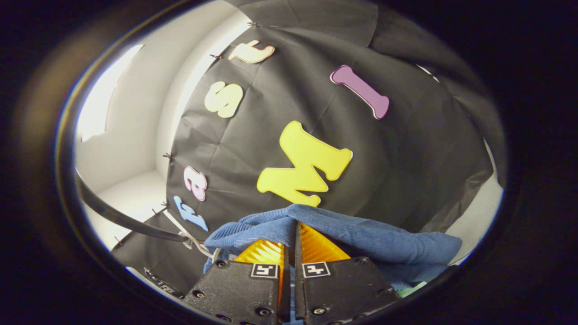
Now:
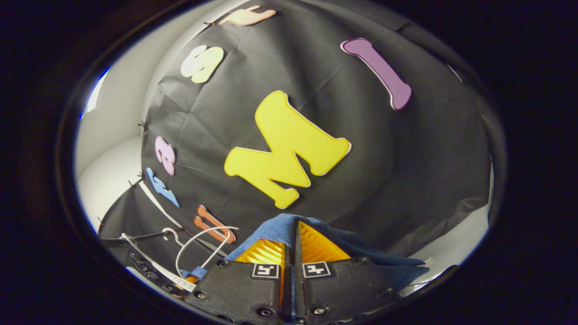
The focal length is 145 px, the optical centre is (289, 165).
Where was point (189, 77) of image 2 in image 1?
[215, 112]
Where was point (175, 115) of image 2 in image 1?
[204, 146]
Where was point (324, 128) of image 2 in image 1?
[330, 143]
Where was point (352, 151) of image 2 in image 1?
[354, 157]
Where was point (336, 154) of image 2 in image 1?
[343, 161]
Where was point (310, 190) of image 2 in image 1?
[328, 194]
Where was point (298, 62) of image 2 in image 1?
[302, 97]
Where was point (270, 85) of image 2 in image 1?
[286, 117]
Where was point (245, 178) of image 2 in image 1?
[275, 192]
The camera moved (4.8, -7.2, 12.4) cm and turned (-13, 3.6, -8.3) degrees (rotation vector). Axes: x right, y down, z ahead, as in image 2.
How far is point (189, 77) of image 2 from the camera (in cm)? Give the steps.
Match in image 1: (215, 112)
Lens distortion: too large to triangulate
Estimated depth ≈ 36.5 cm
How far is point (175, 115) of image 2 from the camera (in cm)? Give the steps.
Match in image 1: (204, 146)
Lens distortion: too large to triangulate
Estimated depth ≈ 44.1 cm
